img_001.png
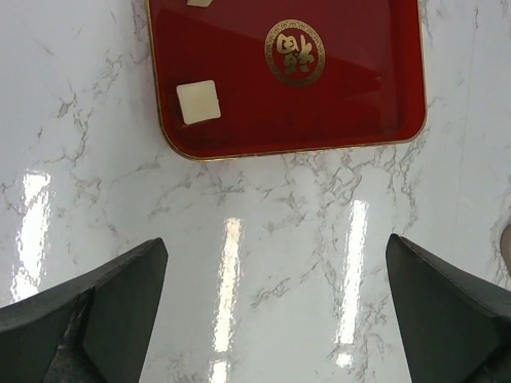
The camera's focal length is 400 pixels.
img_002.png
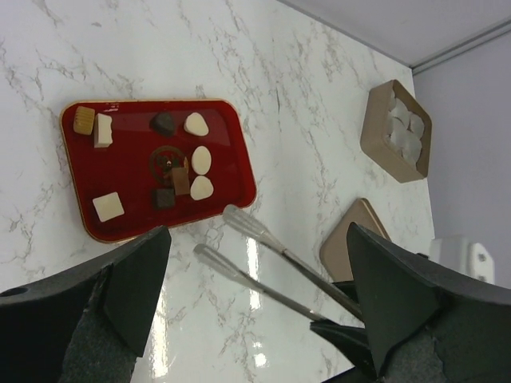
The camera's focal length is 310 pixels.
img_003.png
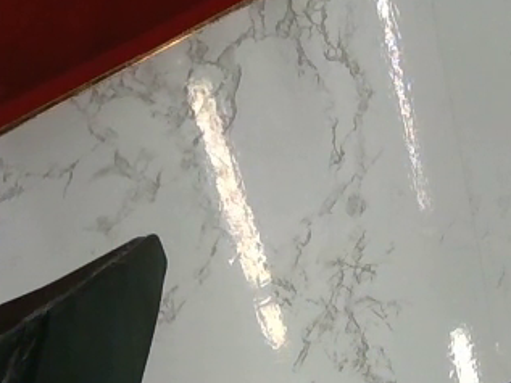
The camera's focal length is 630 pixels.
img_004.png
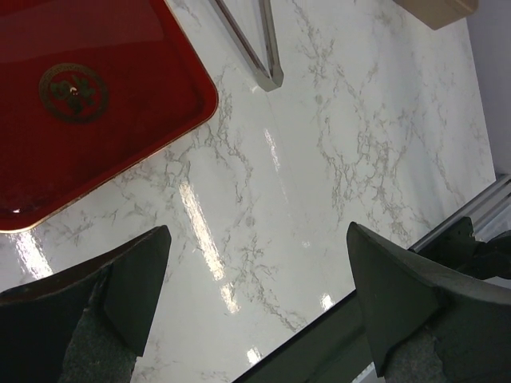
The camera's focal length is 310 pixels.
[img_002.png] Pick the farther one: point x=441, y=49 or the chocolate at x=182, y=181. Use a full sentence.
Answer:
Between point x=441, y=49 and the chocolate at x=182, y=181, the more distant from the lens is point x=441, y=49.
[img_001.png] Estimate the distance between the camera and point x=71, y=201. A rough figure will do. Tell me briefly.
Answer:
Point x=71, y=201 has a depth from the camera of 28 centimeters.
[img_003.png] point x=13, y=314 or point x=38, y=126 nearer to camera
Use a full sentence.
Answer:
Between point x=13, y=314 and point x=38, y=126, the one more in the foreground is point x=13, y=314.
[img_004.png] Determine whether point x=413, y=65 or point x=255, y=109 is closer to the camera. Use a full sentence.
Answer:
Between point x=255, y=109 and point x=413, y=65, the nearer to the camera turns out to be point x=255, y=109.
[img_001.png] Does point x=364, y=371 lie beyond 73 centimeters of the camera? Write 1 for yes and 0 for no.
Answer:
0
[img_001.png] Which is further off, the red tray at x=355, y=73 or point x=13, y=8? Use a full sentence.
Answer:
Depth comparison of the red tray at x=355, y=73 and point x=13, y=8: the farther is the red tray at x=355, y=73.
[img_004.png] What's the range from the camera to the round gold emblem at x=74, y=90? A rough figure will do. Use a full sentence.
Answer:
From the look of it, the round gold emblem at x=74, y=90 is 28 centimeters from the camera.
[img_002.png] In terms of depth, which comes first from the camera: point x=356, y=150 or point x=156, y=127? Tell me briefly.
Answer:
Depth-wise, of point x=356, y=150 and point x=156, y=127, the nearer is point x=156, y=127.
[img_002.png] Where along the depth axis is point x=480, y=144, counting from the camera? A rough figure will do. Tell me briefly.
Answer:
Point x=480, y=144 lies at roughly 80 centimeters from the camera.
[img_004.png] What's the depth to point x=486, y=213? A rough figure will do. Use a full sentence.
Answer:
From where the picture was taken, point x=486, y=213 is about 66 centimeters away.
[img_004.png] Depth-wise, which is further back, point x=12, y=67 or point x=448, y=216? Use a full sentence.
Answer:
Comparing point x=448, y=216 and point x=12, y=67, the more distant object is point x=448, y=216.
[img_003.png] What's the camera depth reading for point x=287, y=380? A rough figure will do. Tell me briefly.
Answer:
Point x=287, y=380 lies at roughly 36 centimeters from the camera.
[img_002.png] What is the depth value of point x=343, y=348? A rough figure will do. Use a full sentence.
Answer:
From where the picture was taken, point x=343, y=348 is about 32 centimeters away.
